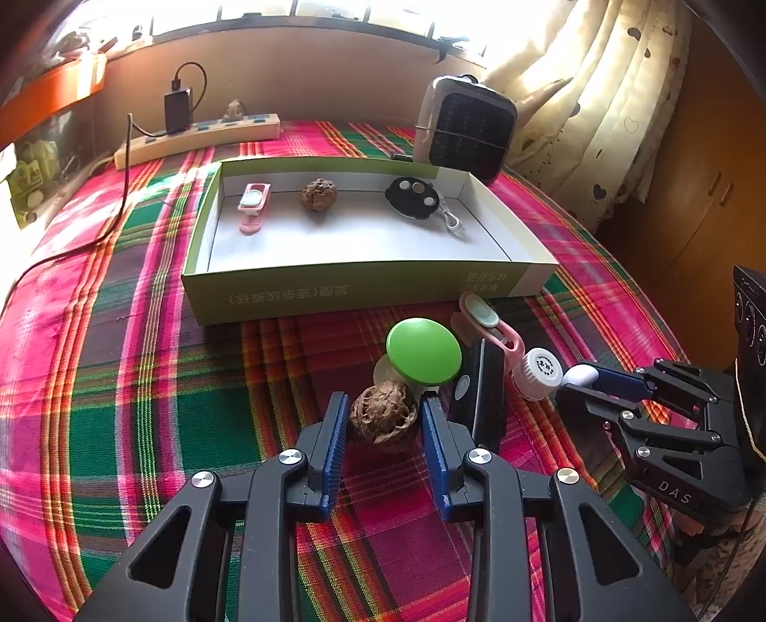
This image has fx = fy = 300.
Would a ruler show the green mushroom-shaped button near 424,349 as wider than 1 centimeter?
A) No
B) Yes
B
From where this photo was taken, how far away is the shallow green-and-white box near 334,286?
A) 29 centimeters
B) 7 centimeters
C) 58 centimeters
D) 14 centimeters
D
What's the length of the vector from the pink clip near 253,205 to the white bottle cap near 538,371?
A) 21 centimeters
B) 38 centimeters
C) 11 centimeters
A
between the pink clip near 253,205 and the brown walnut near 383,419 which is further from camera
A) the pink clip
B) the brown walnut
A
Compare the depth of the black round tag near 413,204 and the small fan heater near 462,127; which is closer to the camera?
A) the black round tag
B) the small fan heater
A
Which is closer to the camera if you compare the power strip near 196,136 and the green mushroom-shaped button near 424,349?
A) the power strip
B) the green mushroom-shaped button
B
